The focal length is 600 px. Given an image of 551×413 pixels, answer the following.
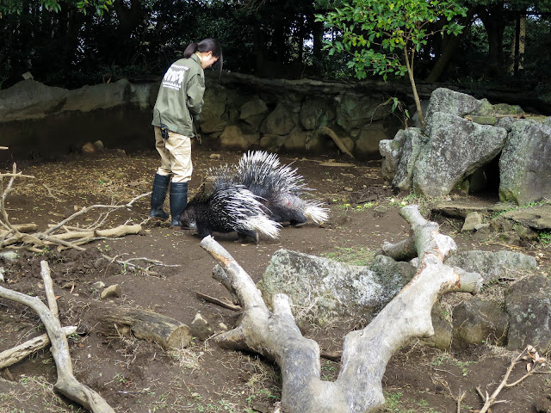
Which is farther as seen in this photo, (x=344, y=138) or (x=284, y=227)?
(x=344, y=138)

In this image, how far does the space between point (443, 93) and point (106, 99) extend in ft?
18.5

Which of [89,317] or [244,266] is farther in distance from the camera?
[244,266]

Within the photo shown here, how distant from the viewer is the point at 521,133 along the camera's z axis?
19.9 ft

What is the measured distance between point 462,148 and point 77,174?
5.18m

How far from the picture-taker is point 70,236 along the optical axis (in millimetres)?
4871

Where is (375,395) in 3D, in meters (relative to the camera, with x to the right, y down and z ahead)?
(0.43, 0.81, 2.58)

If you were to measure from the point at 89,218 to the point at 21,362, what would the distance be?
3.29 metres

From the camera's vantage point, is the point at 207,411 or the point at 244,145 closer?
the point at 207,411

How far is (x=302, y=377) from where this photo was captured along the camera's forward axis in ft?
8.68

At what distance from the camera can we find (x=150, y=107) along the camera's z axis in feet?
34.5

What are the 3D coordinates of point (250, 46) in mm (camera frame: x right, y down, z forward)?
(-455, -2978, 11125)

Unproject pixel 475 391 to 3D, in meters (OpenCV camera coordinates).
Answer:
(1.02, 0.94, 3.05)

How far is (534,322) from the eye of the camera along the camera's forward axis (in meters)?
3.36

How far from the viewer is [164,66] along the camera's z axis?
10.9 metres

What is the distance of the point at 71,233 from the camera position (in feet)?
16.1

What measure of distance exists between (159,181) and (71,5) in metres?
4.18

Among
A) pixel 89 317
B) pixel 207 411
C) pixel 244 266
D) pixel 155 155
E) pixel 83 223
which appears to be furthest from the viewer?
pixel 155 155

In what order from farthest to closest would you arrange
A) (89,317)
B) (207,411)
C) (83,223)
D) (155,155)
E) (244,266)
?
(155,155) > (83,223) > (244,266) > (89,317) > (207,411)

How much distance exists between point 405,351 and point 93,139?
310 inches

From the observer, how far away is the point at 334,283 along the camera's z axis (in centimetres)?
377

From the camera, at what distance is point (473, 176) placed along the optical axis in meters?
6.83

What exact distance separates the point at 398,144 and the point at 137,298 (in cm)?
449
